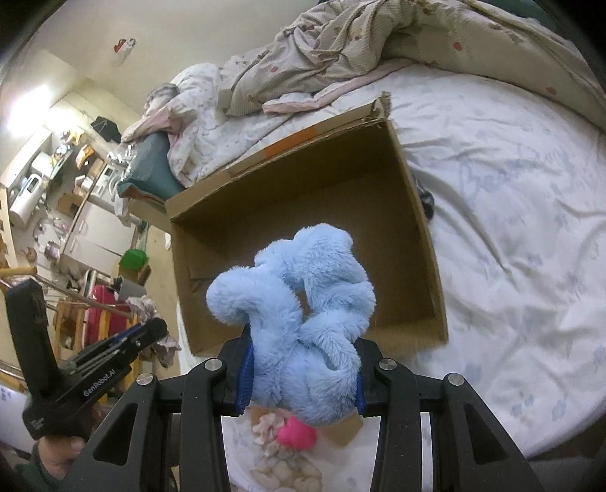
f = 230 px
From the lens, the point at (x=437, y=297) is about 15 cm away.
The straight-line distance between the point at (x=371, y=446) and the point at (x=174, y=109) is 85 cm.
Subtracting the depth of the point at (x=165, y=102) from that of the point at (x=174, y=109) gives -18 cm.
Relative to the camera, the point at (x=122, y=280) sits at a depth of 148 cm.
